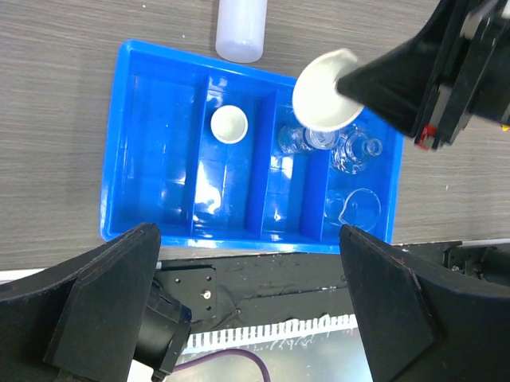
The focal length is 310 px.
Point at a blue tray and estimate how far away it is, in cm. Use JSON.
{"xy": [119, 144], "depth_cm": 31.1}
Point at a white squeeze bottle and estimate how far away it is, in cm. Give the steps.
Position in the image: (241, 28)
Edges: (217, 28), (264, 32)
Apparent size = sqrt((264 - 217)^2 + (32 - 28)^2) = 47 px
Actual size: about 5.7 cm
Depth = focal length * actual size / apparent size = 310 * 5.7 / 47 = 37.6 cm
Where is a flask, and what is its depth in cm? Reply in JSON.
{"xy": [354, 152], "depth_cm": 40.4}
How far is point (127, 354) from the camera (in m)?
0.112
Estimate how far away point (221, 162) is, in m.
0.414
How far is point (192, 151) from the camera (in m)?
0.402
